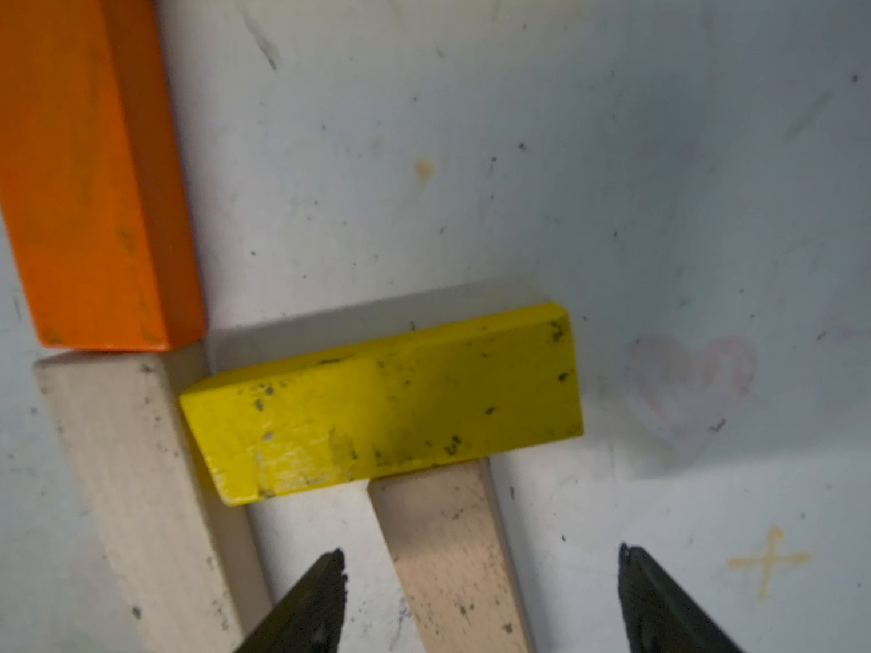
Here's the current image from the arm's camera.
the orange block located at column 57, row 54 relative to the jaws, all three axes please
A rough figure will do. -> 8 centimetres to the left, then 10 centimetres up, then 2 centimetres forward.
the top yellow bar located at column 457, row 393 relative to the jaws, all three axes please
A rough figure will do. -> 0 centimetres to the left, then 4 centimetres up, then 1 centimetre forward.
